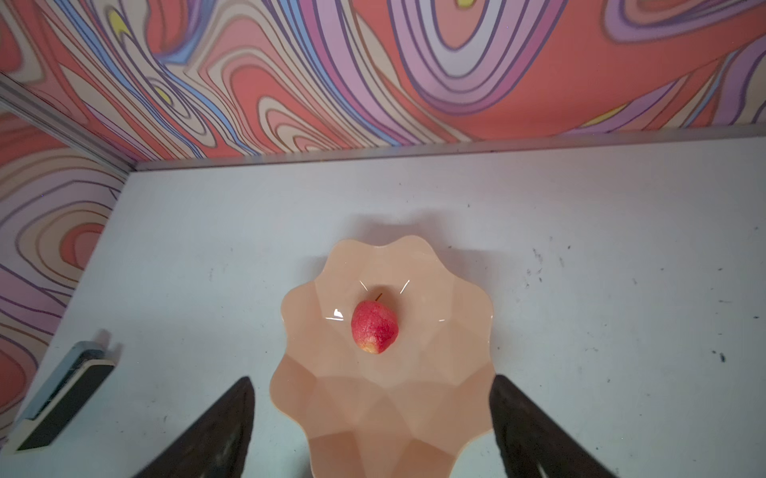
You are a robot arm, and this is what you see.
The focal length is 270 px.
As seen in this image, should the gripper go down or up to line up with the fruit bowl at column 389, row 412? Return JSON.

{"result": "down"}

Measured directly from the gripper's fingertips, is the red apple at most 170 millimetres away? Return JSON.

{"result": false}

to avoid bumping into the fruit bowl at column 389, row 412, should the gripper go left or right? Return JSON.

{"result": "left"}

